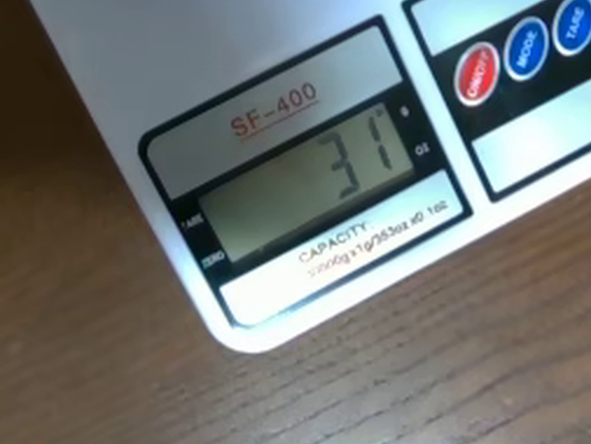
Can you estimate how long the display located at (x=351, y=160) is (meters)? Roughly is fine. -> roughly 0.05 meters
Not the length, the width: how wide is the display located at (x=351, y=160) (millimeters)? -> roughly 19 millimeters
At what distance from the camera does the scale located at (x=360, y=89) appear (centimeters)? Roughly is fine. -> roughly 19 centimeters
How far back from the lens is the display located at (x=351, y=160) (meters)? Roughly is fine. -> roughly 0.19 meters
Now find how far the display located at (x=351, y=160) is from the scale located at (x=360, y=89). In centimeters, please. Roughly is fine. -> roughly 2 centimeters
